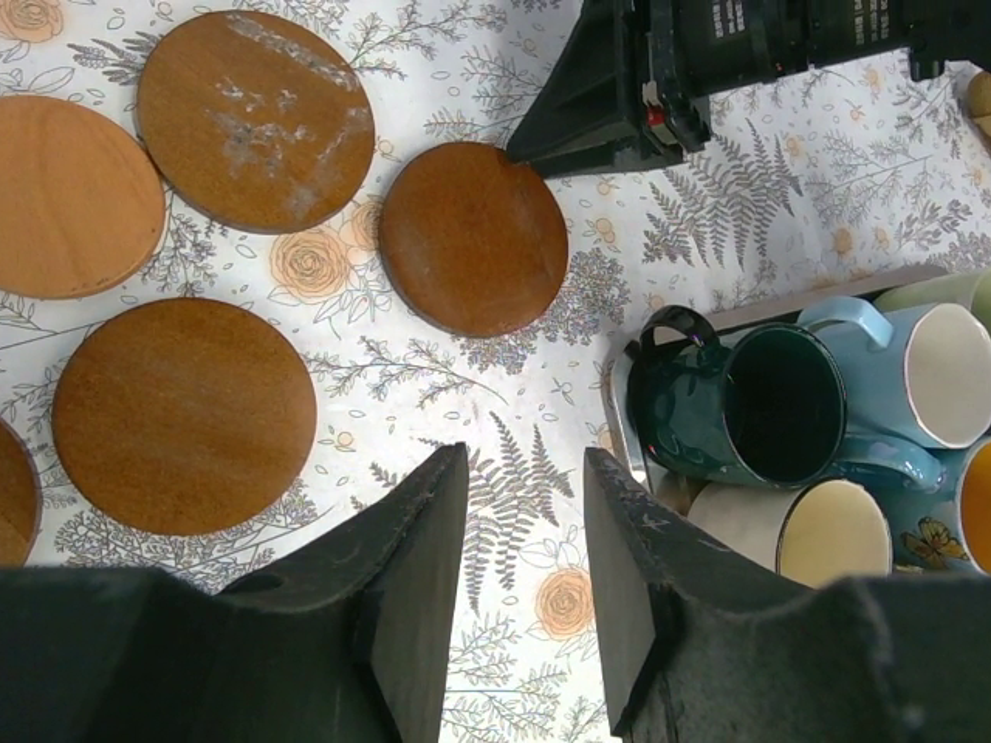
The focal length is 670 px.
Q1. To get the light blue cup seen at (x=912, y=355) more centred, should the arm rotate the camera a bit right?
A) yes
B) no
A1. A) yes

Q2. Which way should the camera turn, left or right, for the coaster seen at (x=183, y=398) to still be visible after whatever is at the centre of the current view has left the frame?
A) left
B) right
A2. A) left

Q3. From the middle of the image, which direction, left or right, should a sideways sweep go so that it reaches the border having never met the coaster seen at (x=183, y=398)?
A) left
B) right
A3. B) right

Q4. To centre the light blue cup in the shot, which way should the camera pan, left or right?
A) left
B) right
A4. B) right

